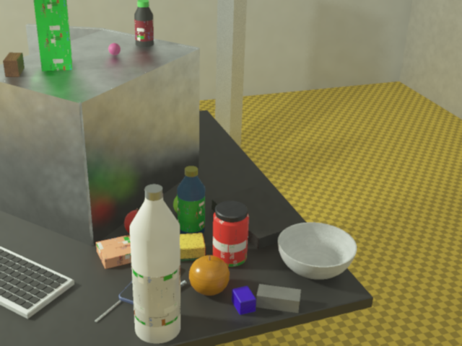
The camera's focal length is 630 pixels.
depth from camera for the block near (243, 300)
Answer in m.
Around 1.25 m.

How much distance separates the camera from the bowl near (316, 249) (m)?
I'd estimate 1.45 m.

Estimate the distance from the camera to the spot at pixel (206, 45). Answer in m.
Somewhere near 4.35 m.

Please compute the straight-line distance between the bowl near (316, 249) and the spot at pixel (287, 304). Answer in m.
I'd say 0.22 m.

